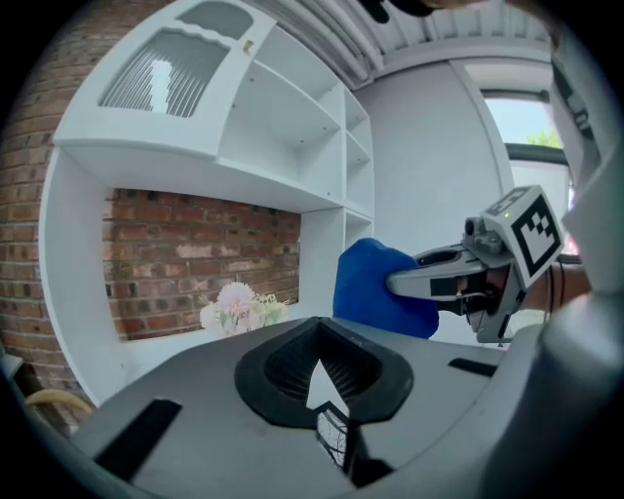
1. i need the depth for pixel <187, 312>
I'd estimate 38.8 centimeters.
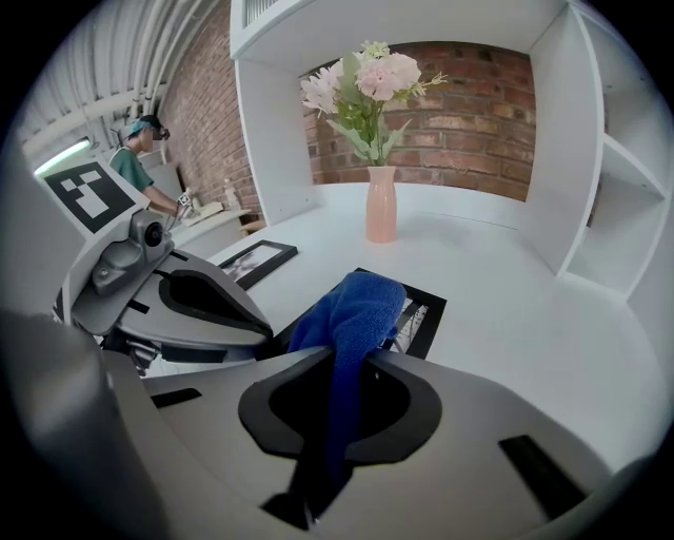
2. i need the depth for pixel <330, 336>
I'd estimate 10.9 centimeters.
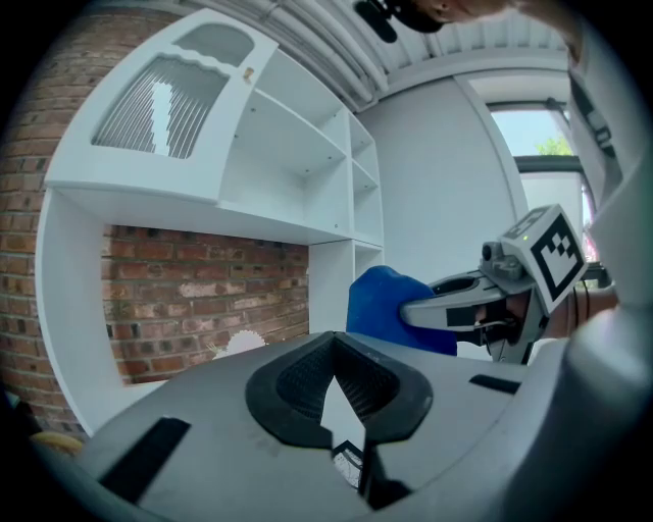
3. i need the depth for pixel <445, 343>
I'd estimate 13.5 centimeters.
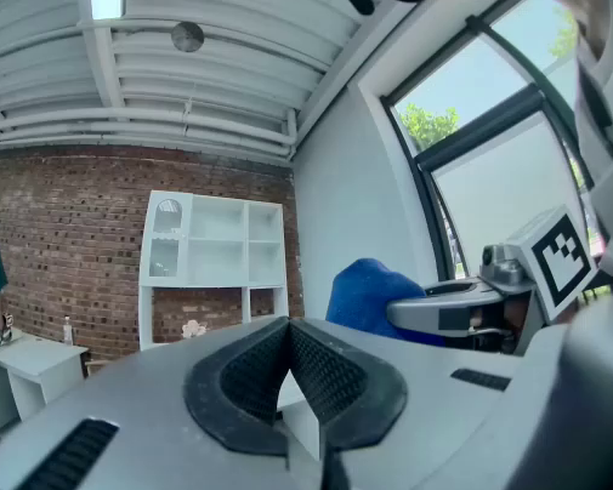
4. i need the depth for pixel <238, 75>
I'd estimate 109.4 centimeters.
